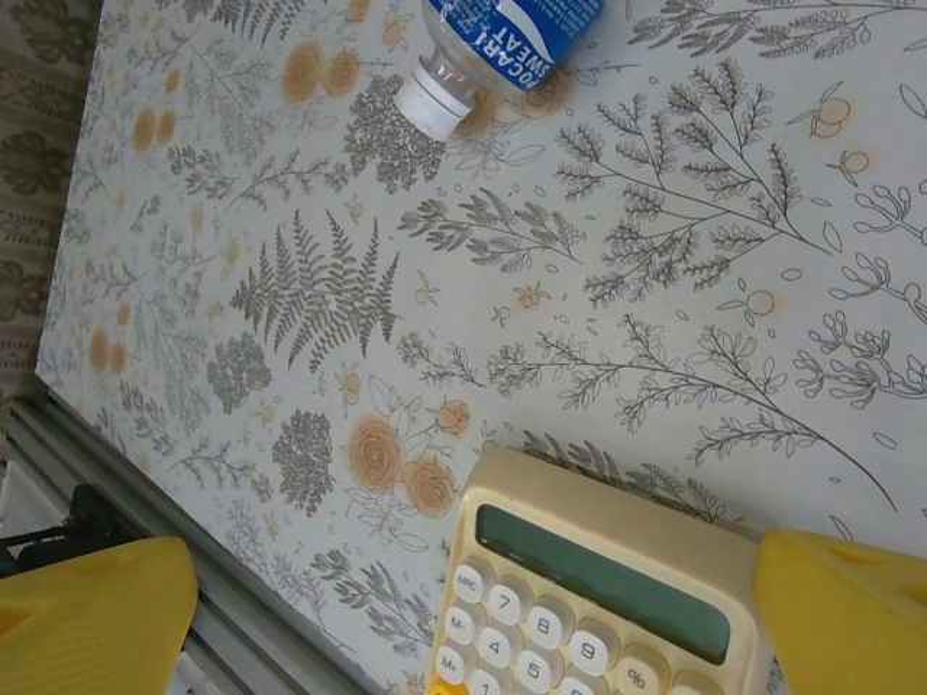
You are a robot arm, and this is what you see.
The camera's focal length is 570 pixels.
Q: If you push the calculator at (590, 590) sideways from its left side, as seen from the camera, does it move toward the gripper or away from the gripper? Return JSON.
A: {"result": "away from the gripper"}
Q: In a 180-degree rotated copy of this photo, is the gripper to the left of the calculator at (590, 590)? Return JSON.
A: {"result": "no"}
